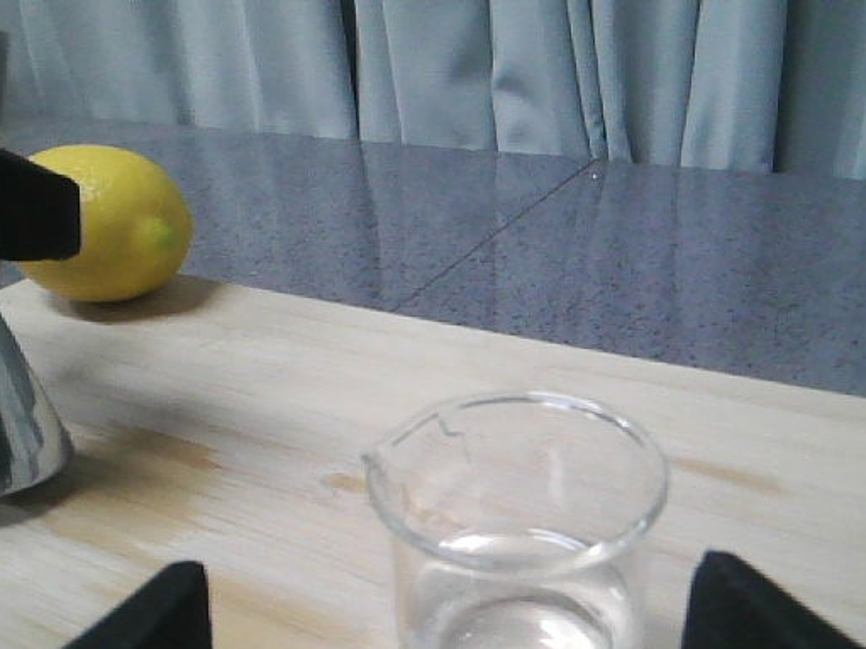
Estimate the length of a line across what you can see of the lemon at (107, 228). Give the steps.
True size ≈ 6.1 cm
Edges: (99, 301), (116, 148)
Apparent size = sqrt((116 - 99)^2 + (301 - 148)^2) = 154 px
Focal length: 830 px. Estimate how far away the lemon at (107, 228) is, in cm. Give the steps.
Depth = focal length * true size / apparent size = 830 * 6.1 / 154 = 32.9 cm
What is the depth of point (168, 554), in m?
0.212
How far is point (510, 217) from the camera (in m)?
0.491
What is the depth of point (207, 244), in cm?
46.8
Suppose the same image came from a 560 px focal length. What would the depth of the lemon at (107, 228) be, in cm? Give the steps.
Depth = focal length * true size / apparent size = 560 * 6.1 / 154 = 22.2 cm
